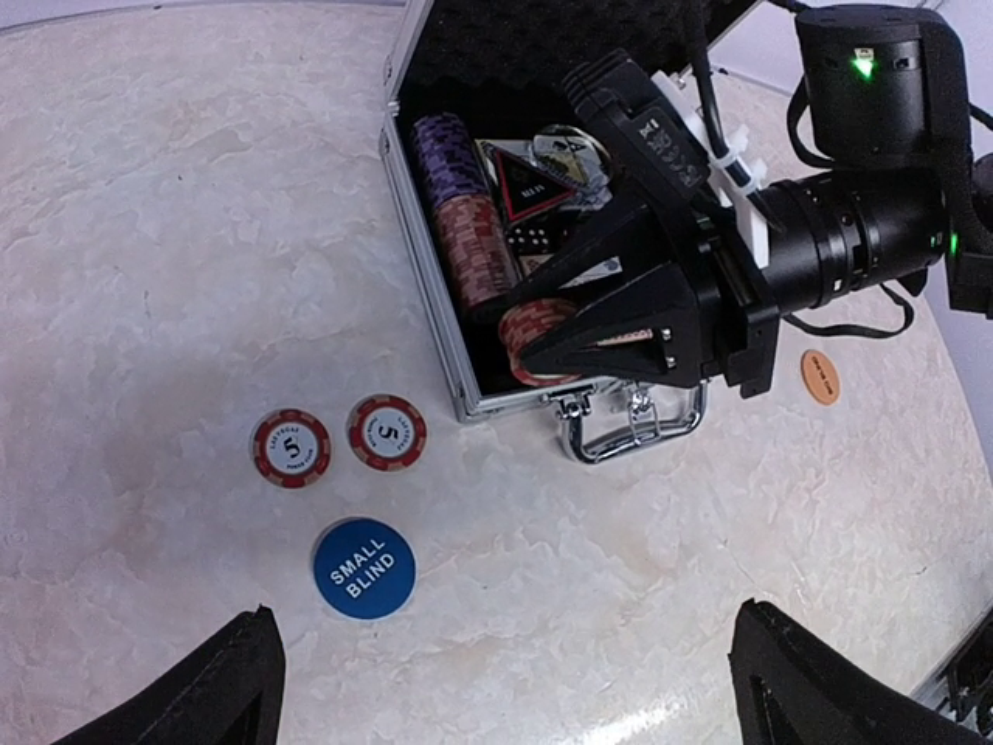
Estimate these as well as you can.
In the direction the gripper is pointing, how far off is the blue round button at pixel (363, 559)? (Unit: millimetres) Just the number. 120
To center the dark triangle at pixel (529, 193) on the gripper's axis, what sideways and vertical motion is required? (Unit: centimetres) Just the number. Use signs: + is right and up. [2.0, 4.3]
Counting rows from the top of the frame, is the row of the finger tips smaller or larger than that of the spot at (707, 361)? larger
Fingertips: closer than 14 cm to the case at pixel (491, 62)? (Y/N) N
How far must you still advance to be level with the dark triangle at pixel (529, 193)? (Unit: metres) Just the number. 0.280
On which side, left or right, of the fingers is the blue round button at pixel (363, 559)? left
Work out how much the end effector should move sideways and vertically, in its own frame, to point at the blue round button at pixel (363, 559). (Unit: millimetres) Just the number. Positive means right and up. [-65, -101]
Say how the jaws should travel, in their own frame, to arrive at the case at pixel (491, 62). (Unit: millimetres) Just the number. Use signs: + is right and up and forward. [-4, 129, 316]
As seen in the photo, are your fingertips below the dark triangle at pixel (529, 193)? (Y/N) Y
